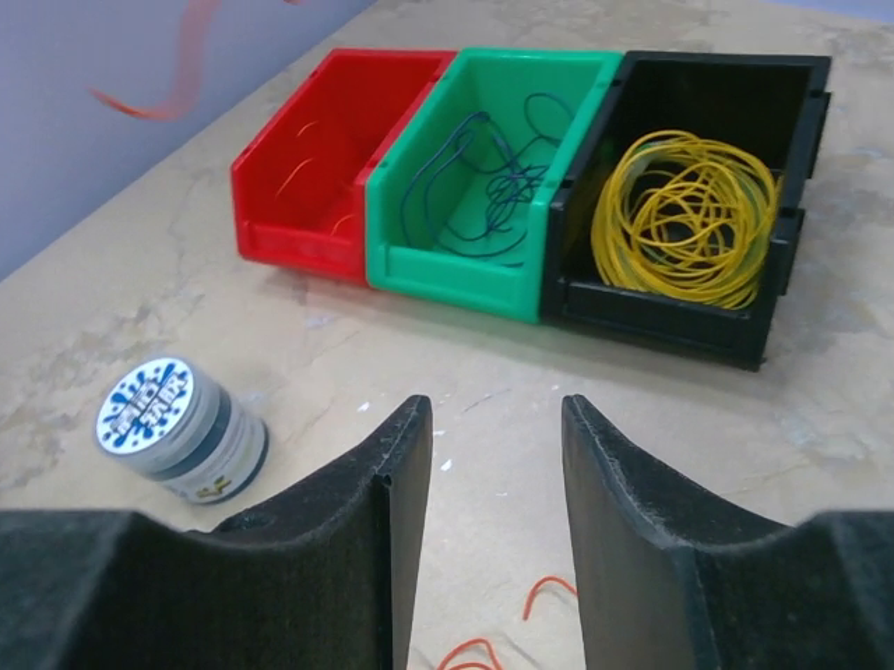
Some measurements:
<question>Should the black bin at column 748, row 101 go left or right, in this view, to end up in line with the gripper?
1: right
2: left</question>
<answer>2</answer>
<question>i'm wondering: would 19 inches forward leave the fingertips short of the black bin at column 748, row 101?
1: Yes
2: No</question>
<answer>2</answer>
